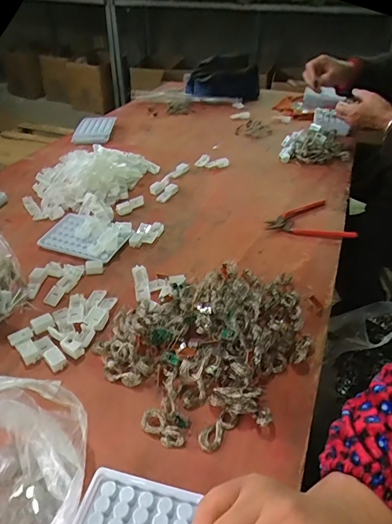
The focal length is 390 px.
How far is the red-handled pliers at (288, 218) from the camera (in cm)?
69.2
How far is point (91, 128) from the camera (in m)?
0.968
